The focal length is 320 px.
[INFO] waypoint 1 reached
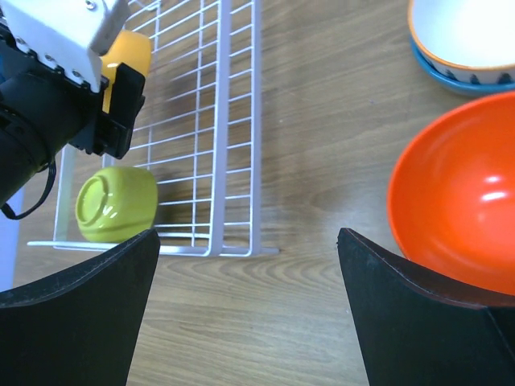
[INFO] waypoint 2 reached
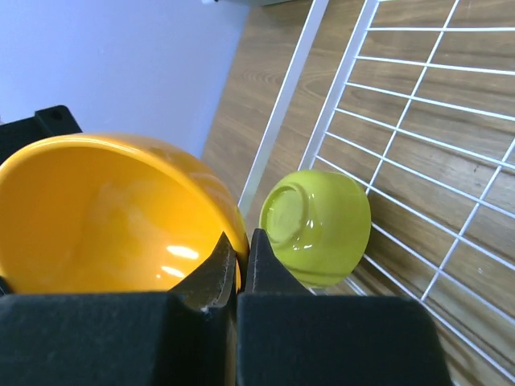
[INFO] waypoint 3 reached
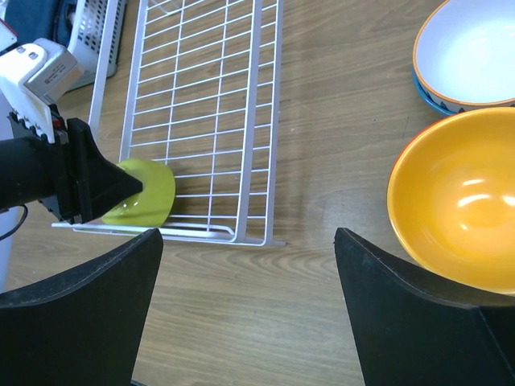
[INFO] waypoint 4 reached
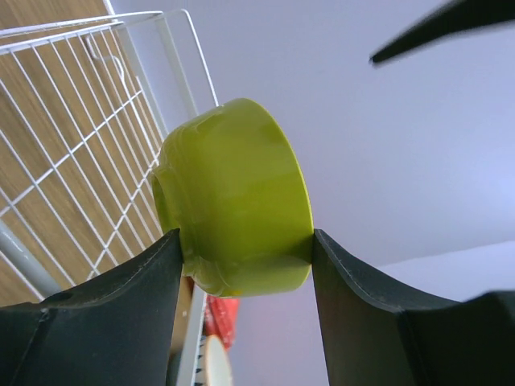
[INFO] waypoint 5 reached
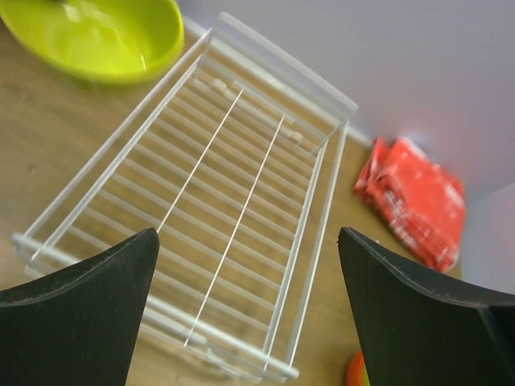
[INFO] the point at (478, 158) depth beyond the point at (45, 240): 32.7 cm
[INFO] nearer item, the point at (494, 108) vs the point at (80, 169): The point at (80, 169)
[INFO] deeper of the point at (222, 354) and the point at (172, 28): The point at (222, 354)
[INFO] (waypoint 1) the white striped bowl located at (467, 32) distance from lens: 21.1 cm
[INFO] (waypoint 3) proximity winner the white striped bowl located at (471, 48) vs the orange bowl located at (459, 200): The orange bowl
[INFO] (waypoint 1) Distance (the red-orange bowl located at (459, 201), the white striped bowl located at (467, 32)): 11.6 cm
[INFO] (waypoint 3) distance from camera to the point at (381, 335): 9.2 cm
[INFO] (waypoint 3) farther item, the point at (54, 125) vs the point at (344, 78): The point at (344, 78)
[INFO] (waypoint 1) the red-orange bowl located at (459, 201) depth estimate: 19.6 cm
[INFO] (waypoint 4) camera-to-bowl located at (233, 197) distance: 13.1 cm
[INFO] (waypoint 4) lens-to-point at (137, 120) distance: 51.2 cm
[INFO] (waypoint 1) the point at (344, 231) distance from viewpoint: 13.9 cm
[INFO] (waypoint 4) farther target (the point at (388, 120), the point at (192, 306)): The point at (388, 120)
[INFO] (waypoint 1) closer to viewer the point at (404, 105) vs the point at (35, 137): The point at (35, 137)
